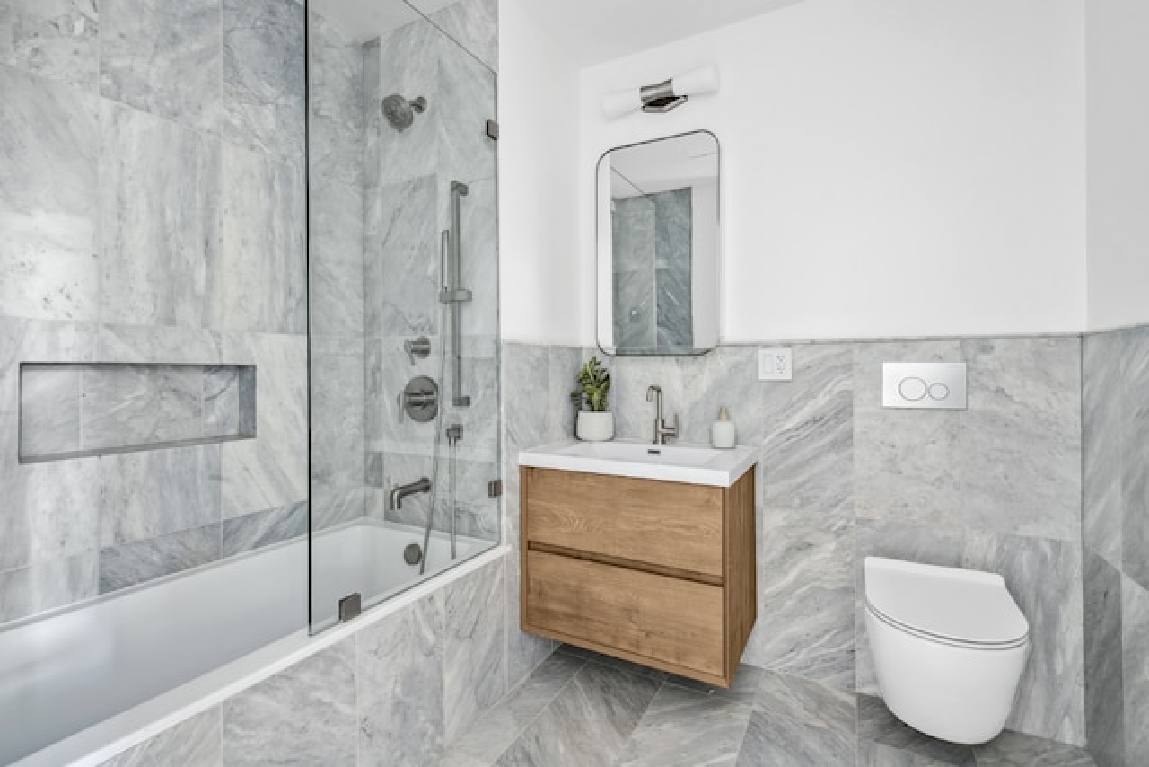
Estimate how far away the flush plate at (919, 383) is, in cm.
178.1
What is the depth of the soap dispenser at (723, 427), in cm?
202.1
